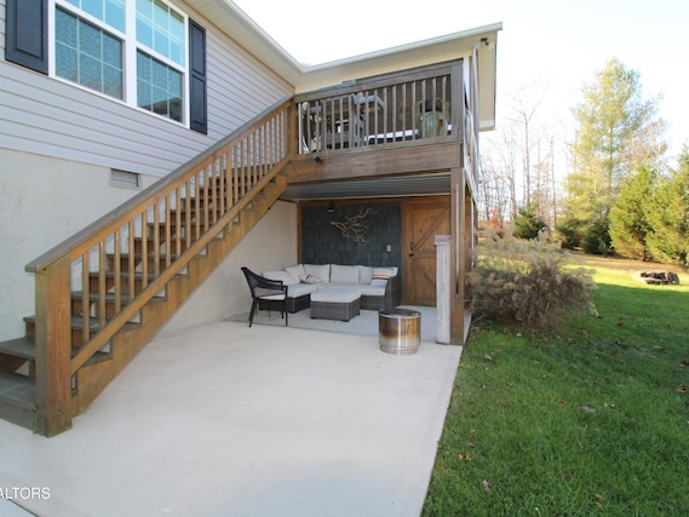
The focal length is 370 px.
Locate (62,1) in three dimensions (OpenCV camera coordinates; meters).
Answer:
(-2.87, -2.61, 3.67)

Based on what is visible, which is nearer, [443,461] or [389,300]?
[443,461]

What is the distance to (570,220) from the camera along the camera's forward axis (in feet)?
57.4

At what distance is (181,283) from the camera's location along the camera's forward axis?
11.3 feet

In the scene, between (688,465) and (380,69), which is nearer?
(688,465)

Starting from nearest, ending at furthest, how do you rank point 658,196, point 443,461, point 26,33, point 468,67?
point 443,461
point 26,33
point 468,67
point 658,196

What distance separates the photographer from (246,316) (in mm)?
6502

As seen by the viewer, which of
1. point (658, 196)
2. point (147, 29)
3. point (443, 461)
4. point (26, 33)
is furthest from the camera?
point (658, 196)

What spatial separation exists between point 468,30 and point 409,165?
129 inches

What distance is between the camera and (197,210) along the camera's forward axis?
141 inches

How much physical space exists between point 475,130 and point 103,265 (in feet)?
24.3

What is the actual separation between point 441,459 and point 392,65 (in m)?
7.40

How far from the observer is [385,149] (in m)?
4.91

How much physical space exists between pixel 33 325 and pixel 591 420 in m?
4.77

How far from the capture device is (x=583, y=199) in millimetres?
17688

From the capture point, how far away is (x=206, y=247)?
3834mm

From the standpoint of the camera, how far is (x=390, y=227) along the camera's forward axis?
8084 mm

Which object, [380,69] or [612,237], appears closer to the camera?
[380,69]

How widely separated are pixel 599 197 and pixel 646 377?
16.7 metres

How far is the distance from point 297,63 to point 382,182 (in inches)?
123

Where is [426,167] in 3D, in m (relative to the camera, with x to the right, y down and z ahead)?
(1.03, -1.15, 4.75)

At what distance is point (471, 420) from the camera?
279cm

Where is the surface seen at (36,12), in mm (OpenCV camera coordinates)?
(-2940, -2348, 3435)
